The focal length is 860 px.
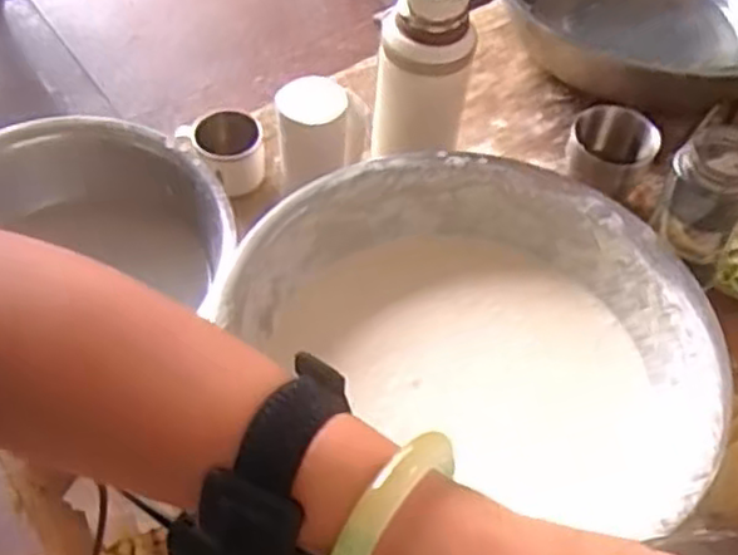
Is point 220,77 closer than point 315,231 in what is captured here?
No

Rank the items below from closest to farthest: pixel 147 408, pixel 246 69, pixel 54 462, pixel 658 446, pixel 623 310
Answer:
pixel 147 408 → pixel 54 462 → pixel 658 446 → pixel 623 310 → pixel 246 69

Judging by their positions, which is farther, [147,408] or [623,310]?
[623,310]

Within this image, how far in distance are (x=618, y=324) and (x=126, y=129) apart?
1.438 feet

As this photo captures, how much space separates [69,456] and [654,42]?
90.7 cm

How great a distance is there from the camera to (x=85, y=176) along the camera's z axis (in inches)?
28.81

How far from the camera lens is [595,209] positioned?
70.3 cm

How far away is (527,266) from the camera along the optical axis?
74.2 cm

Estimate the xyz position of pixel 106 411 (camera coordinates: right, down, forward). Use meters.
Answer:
(-0.092, 0.047, 0.296)

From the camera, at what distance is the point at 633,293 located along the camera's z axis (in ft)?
2.284

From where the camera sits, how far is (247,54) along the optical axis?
188.2 cm

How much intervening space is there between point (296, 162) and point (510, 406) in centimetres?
29.6

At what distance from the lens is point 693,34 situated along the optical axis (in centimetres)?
101.8

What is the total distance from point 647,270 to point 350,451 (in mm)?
460

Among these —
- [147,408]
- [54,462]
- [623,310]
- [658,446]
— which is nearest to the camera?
[147,408]

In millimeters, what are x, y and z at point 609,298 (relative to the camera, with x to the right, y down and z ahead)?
(198, 17, 716)

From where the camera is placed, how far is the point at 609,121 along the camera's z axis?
81.3 centimetres

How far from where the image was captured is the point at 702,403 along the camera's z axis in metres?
0.605

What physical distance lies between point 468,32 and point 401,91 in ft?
0.256

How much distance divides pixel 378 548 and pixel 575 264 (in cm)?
50.1

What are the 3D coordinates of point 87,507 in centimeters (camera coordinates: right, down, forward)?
(-20.9, 17.1, 62.8)

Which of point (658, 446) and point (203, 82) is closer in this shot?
point (658, 446)

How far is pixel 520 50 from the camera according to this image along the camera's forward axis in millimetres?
1011
